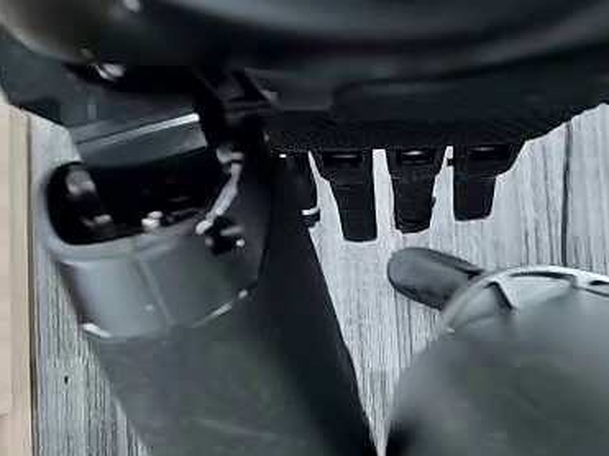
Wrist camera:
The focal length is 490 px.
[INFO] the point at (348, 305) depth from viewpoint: 24.3 inches
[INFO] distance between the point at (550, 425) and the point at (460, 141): 2.1 inches
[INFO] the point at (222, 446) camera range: 2.9 inches
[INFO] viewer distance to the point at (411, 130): 2.9 inches
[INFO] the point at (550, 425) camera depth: 3.3 inches
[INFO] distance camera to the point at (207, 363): 2.7 inches
